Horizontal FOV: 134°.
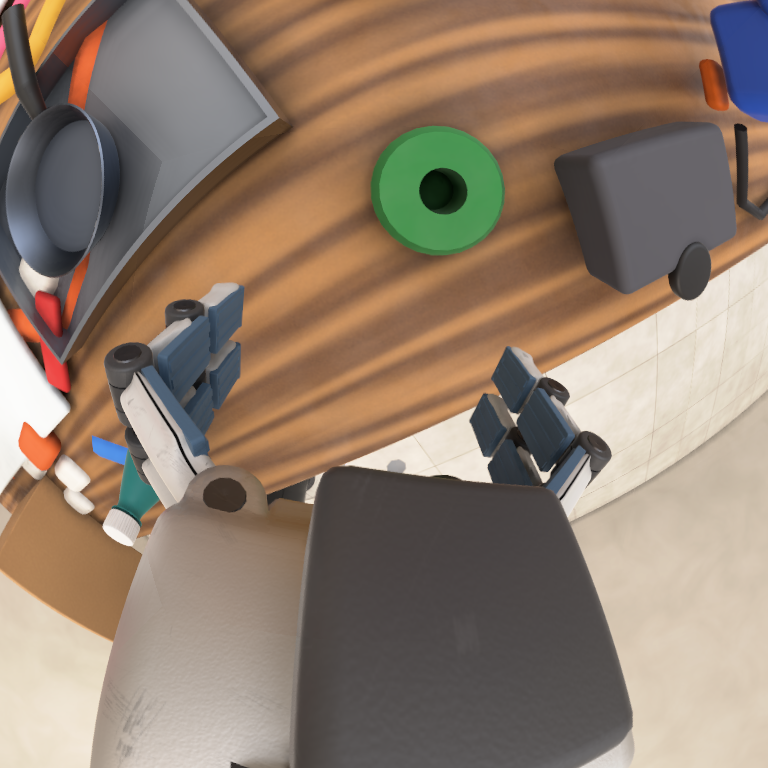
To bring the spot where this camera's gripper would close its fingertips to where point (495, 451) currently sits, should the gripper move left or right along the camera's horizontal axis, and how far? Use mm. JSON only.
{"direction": "right", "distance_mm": 60}

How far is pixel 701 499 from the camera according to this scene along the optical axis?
54.01 inches

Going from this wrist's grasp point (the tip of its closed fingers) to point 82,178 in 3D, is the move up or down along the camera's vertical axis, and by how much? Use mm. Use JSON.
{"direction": "up", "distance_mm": 153}

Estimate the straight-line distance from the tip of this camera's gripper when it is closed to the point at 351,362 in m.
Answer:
0.119

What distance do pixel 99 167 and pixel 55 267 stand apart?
9.2 centimetres

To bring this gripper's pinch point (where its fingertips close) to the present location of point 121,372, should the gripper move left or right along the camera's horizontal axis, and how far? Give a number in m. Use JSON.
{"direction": "left", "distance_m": 0.060}

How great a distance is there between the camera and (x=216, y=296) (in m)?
0.110

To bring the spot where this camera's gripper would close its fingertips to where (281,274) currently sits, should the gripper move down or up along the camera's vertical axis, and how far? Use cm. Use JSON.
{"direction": "up", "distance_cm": 6.8}

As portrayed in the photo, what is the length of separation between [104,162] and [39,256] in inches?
4.93

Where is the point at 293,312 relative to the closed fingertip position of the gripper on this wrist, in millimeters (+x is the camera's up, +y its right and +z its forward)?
(43, -62, 90)

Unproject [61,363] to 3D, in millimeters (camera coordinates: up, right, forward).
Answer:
(20, -317, 211)

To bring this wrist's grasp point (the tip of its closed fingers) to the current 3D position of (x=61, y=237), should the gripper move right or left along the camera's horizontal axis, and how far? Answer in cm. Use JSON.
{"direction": "left", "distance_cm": 27.7}

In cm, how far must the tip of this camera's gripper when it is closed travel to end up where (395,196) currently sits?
9.5

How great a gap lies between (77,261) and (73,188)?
0.229 ft

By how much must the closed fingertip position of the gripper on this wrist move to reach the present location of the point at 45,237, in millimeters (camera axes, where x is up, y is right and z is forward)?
(122, -301, 11)

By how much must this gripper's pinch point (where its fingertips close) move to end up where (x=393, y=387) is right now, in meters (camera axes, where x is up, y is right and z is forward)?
(-0.014, 0.015, 0.132)

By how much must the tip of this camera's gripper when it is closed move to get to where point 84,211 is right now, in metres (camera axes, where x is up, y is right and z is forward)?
(0.129, -0.237, 0.011)

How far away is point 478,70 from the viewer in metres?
0.139

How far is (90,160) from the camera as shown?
0.452 feet

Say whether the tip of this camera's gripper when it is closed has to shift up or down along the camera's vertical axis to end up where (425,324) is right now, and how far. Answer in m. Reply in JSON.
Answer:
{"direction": "up", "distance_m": 0.035}
